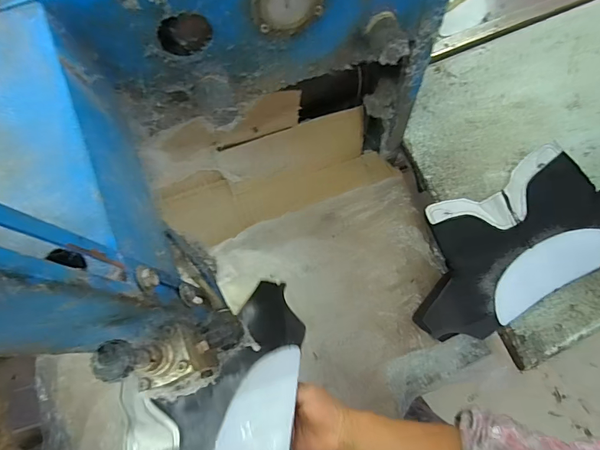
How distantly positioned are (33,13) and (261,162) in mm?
389

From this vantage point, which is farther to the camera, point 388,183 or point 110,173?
point 388,183

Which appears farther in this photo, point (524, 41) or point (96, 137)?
point (524, 41)

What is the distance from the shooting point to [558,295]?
0.528 metres

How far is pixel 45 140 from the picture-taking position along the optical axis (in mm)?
224

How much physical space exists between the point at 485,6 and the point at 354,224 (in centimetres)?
48.1

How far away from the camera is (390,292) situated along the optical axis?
61.1cm

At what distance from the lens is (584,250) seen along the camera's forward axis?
19.55 inches

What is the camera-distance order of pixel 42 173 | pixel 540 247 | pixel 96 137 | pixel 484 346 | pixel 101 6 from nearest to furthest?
pixel 42 173, pixel 96 137, pixel 101 6, pixel 540 247, pixel 484 346

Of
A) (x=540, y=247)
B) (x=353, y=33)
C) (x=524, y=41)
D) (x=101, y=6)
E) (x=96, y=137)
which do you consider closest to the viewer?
(x=96, y=137)

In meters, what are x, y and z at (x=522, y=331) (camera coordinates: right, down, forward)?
(0.330, 0.157, 0.519)

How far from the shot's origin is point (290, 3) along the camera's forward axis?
12.27 inches

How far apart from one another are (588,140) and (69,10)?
69.5 centimetres

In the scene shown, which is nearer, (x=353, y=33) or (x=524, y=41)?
(x=353, y=33)

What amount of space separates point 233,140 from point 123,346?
1.329 feet

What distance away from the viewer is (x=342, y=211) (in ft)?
2.194

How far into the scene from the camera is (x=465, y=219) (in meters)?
0.569

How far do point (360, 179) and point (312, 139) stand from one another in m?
0.128

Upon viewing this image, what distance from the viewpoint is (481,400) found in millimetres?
1152

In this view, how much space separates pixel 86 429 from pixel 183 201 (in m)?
0.373

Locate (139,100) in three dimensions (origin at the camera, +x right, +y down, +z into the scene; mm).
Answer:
(-131, -103, 343)

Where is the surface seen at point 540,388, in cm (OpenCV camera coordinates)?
(76.8, 52.4, 110.6)

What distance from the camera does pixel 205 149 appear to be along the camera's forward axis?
56.8 cm
